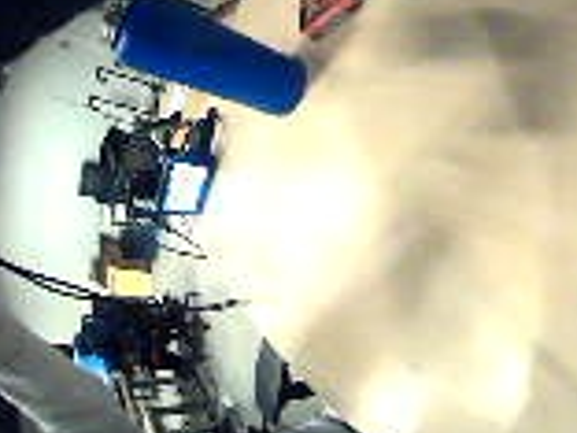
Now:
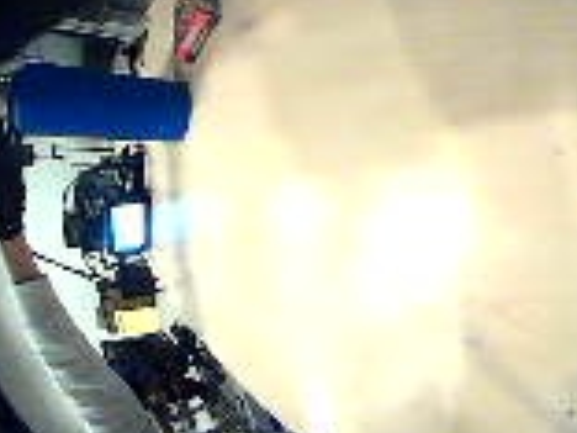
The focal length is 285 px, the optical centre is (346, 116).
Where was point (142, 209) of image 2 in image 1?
[204, 173]
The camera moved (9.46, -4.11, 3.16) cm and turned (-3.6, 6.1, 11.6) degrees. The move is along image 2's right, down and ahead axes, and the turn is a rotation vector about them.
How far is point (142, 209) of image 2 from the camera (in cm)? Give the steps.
Match in image 1: (204, 173)
Lens distortion: too large to triangulate
Depth ≈ 43.9 cm
